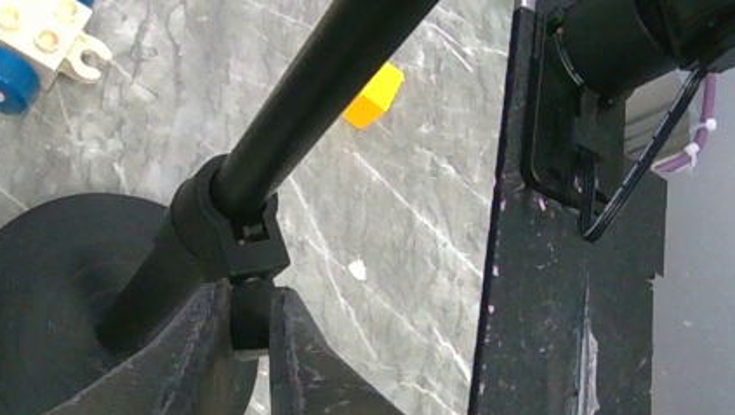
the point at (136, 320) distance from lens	24 cm
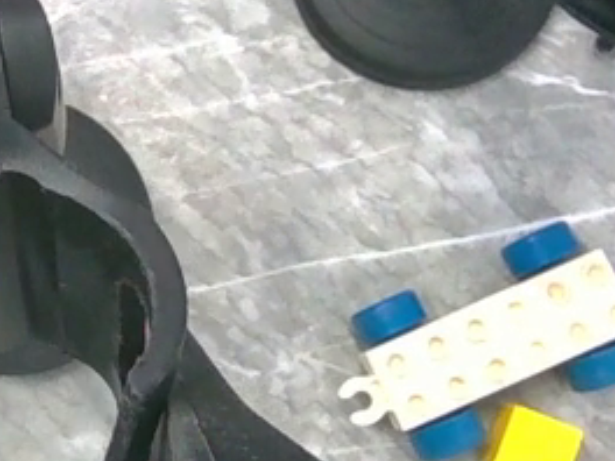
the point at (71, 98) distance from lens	43 cm
